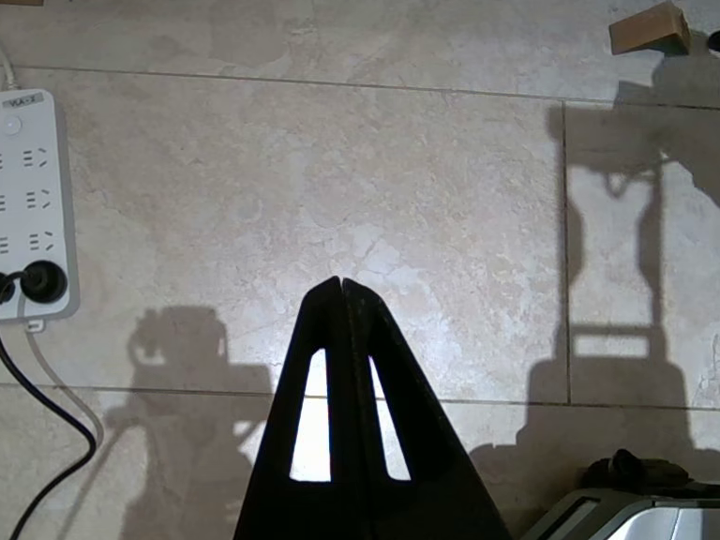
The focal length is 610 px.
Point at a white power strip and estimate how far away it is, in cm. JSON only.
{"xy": [20, 189], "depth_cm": 58.7}
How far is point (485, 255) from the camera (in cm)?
63.8
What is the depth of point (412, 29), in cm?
65.9
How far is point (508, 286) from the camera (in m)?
0.636
